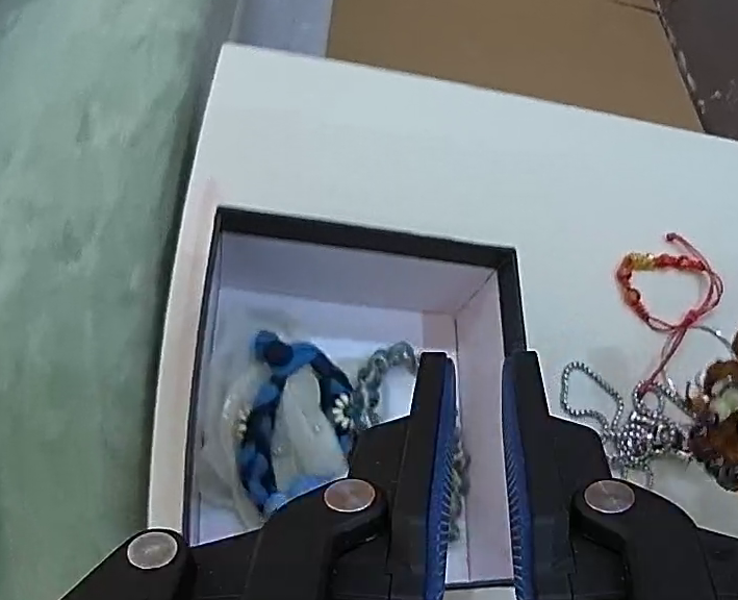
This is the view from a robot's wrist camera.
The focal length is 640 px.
### Report the point-to-point distance between the point at column 431, row 208 and the point at column 581, row 572. In inches, please. Roughly is fine.
9

### Along the viewing direction, how far away is the point at column 218, row 519? In inches, please. Roughly is fine.
8

### Checking: how far is the point at column 138, row 316 from my camera right now? In inches, please. Roughly is fine.
9

### Is the gap between the camera and the point at column 431, row 208 smaller than 6 inches? (Y/N)
N

